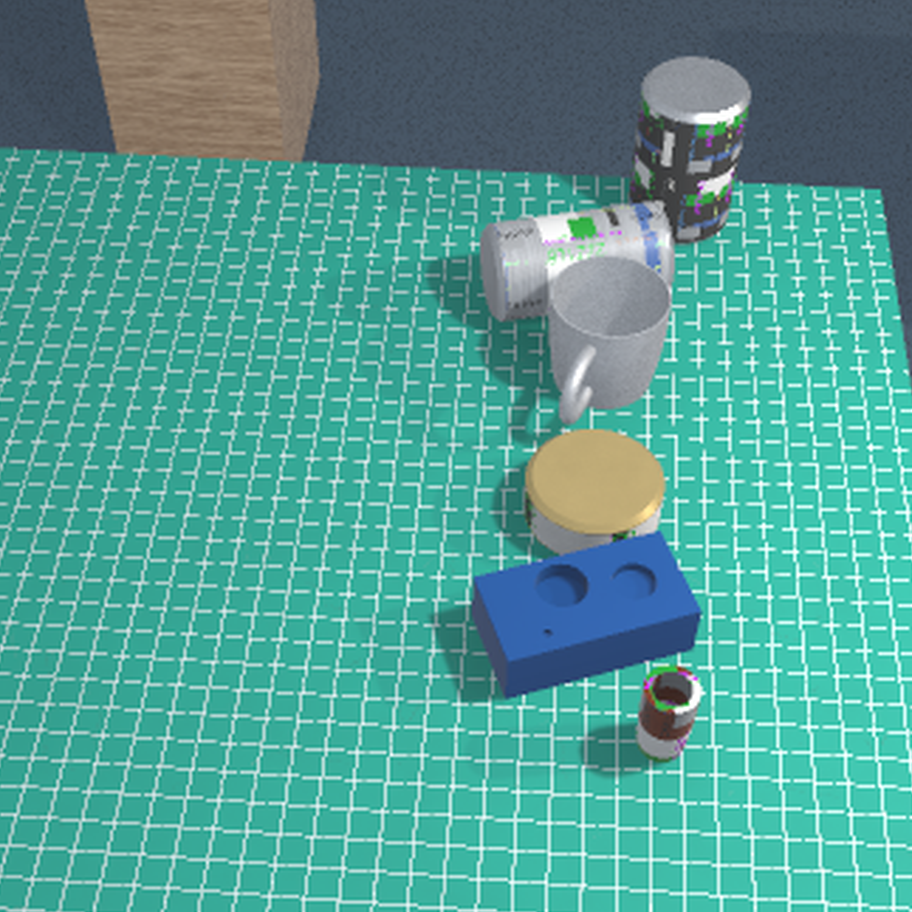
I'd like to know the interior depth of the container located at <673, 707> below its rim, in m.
Roughly 0.052 metres

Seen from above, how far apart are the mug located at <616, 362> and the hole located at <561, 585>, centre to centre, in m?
Roughly 0.212 metres

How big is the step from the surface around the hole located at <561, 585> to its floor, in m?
Roughly 0.012 metres

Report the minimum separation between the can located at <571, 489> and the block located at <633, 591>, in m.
Roughly 0.011 metres

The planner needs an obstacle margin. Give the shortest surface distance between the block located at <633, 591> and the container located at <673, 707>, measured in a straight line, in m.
Roughly 0.037 metres

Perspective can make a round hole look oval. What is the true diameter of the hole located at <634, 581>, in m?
Roughly 0.026 metres

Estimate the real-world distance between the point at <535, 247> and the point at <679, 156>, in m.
Roughly 0.127 metres

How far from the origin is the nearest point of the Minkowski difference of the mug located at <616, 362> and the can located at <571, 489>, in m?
Roughly 0.008 metres

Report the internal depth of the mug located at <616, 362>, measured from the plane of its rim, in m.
Roughly 0.066 metres

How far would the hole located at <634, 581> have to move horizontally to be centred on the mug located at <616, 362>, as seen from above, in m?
Roughly 0.205 metres

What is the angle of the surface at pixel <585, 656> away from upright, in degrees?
Roughly 1°

